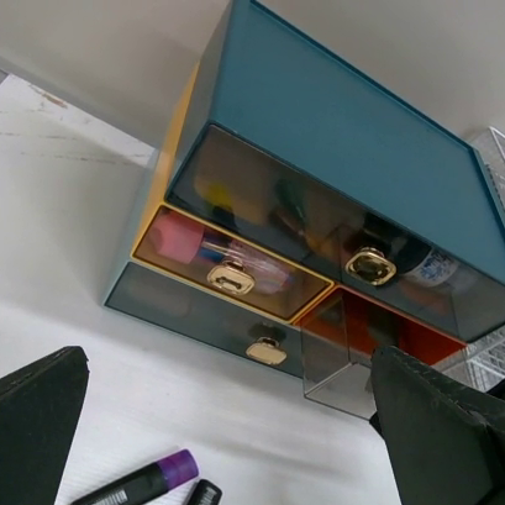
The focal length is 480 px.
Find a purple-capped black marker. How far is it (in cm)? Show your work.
Pixel: (162, 475)
Endpoints: (127, 476), (141, 504)
Size in the image = √((141 − 127)² + (504 − 476)²) = 31 px
Physical size ≈ 2.4 cm
Depth = focal length × physical size / size in the image = 480 × 2.4 / 31 = 37.2 cm
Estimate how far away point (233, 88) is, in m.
0.35
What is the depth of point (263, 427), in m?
0.49
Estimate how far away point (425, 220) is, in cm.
38.9
